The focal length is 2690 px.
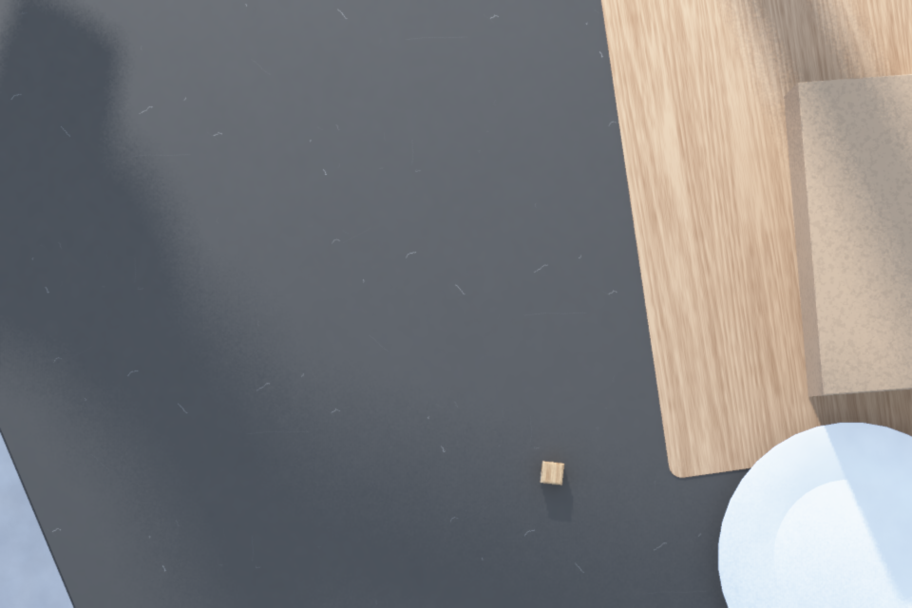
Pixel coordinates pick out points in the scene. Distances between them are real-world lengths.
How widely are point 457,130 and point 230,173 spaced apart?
19.3cm

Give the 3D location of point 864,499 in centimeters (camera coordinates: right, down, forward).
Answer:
(33.8, 16.1, 222.8)

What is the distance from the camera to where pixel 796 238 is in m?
2.23

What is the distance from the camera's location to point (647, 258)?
2.24m

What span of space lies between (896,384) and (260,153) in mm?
557

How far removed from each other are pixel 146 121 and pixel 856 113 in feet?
1.92

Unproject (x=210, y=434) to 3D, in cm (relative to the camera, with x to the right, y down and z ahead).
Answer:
(-20.4, 10.8, 223.5)

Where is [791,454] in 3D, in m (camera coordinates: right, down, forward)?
(0.277, 0.124, 2.220)

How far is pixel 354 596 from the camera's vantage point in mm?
2229

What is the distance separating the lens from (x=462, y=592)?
2229mm

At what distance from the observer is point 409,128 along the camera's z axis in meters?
2.25

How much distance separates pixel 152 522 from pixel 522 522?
0.31 meters

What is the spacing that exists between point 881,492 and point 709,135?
329 mm

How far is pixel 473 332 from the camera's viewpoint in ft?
7.35

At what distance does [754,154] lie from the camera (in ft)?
7.37

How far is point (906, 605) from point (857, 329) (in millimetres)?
247

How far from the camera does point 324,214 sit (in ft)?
7.36

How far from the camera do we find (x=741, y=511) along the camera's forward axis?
2.22 meters
